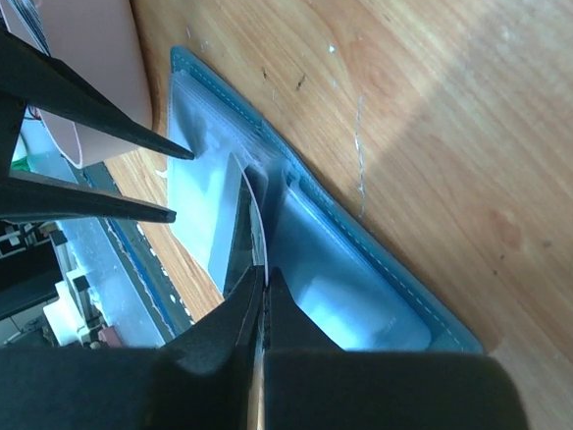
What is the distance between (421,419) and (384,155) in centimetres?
9.0

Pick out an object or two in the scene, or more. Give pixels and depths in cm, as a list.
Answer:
- card holder (332, 281): 14.2 cm

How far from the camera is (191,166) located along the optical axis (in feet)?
0.605

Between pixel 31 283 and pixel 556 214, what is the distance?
4681 mm

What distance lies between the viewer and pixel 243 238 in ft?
0.554

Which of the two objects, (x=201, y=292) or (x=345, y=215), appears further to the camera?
(x=201, y=292)

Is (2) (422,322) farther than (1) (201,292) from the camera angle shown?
No

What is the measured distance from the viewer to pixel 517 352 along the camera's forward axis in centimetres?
10.3

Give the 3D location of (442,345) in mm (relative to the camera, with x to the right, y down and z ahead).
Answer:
(43, 36, 117)

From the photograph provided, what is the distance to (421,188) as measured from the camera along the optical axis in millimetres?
108

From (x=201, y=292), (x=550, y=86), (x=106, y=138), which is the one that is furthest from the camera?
(x=201, y=292)

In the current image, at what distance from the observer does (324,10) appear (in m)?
0.112

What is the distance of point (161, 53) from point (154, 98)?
0.031m

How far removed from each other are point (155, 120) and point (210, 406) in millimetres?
211

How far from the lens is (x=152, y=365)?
0.110 ft

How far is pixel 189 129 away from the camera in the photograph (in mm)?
177

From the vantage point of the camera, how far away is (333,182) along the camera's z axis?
0.440 feet

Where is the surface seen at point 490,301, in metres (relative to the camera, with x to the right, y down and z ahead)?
(0.050, 0.021, 0.104)
